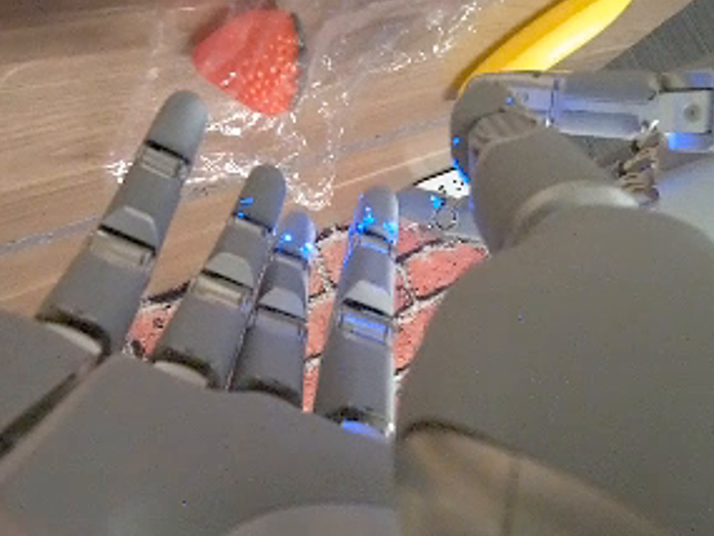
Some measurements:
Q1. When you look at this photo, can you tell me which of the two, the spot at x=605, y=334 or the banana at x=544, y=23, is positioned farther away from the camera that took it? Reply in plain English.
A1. The banana at x=544, y=23, by depth.

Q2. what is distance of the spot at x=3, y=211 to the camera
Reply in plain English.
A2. Looks like 11.3 in.

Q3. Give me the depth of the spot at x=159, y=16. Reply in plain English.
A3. 8.3 in or so.

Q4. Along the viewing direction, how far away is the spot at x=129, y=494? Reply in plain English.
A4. Close to 2.4 in.

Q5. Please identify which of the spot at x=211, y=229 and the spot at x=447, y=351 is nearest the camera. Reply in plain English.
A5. The spot at x=447, y=351 is in front.

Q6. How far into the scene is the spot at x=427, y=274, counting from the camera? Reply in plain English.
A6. Somewhere near 35.2 in.

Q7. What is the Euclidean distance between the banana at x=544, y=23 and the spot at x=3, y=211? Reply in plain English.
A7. About 15.3 in, straight-line.

